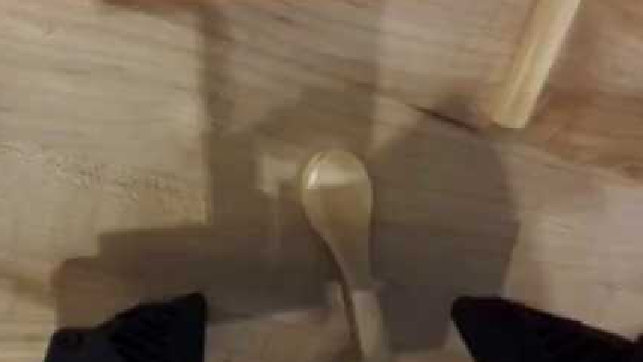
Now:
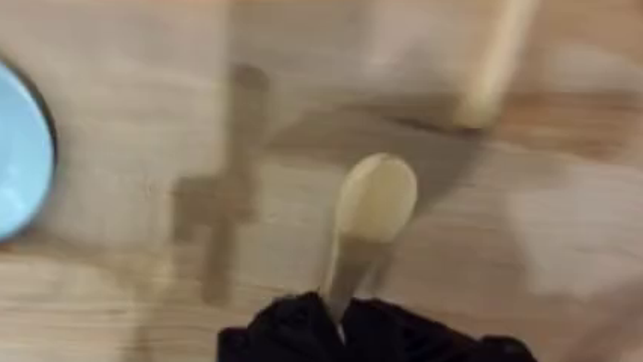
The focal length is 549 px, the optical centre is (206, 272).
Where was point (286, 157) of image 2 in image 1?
[276, 145]
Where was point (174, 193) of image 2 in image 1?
[123, 180]
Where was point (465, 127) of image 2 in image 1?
[499, 126]
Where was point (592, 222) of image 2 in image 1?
[616, 253]
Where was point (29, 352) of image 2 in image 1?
out of view
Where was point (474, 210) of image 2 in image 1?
[493, 230]
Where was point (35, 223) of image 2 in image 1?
out of view
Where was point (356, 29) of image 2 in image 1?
out of view
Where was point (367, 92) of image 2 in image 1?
[388, 68]
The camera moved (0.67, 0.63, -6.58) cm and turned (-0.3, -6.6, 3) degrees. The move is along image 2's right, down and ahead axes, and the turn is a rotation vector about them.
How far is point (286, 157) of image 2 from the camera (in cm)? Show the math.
In image 1: (276, 145)
Lens distortion: small
Without the rotation = (276, 145) rotated by (0.3, 6.6, -3) degrees = (335, 134)
Disparity in x = 335 - 286 = 49 px
Pixels from centre = 335 - 206 = 129 px
Depth = (focal length * move right - pixels from centre * move ahead) / disparity = (549 * 0.67 - 129 * (-6.58)) / 49 = (367.83 - (-848.82)) / 49 = 1216.65 / 49 = 24.8 cm
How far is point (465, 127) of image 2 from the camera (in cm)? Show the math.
In image 1: (499, 126)
Lens distortion: small
Without the rotation = (499, 126) rotated by (0.3, 6.6, -3) degrees = (577, 94)
Disparity in x = 577 - 465 = 112 px
Pixels from centre = 577 - 206 = 371 px
Depth = (focal length * move right - pixels from centre * move ahead) / disparity = (549 * 0.67 - 371 * (-6.58)) / 112 = (367.83 - (-2441.18)) / 112 = 2809.01 / 112 = 25.1 cm
